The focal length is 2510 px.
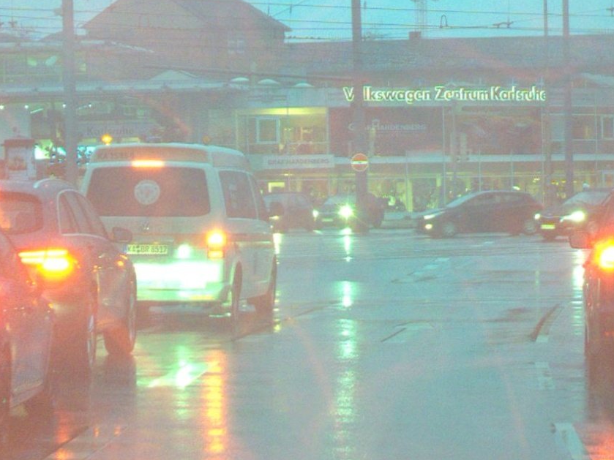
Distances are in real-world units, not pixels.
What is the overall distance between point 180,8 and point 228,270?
11.6 metres

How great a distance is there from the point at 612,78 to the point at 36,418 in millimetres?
6562

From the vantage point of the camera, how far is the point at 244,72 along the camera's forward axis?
130 feet

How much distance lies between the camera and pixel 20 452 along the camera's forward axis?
14473 mm

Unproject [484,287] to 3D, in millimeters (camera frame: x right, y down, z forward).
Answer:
(1382, 441, 19480)

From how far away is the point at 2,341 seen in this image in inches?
570

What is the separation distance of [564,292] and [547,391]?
30.3 inches

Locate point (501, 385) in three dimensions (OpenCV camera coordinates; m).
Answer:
(1.52, 1.20, 19.48)

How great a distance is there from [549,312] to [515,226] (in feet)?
2.34

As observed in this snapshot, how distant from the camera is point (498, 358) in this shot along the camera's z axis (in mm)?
19529

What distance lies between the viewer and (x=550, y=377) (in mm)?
19383

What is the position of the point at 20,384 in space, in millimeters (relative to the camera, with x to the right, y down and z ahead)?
(-1649, 886, 14519)

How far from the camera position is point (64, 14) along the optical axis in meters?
39.4

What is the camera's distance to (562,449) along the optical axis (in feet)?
63.6

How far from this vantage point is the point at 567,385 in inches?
764

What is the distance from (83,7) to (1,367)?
25218mm

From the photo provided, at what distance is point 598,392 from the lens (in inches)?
758
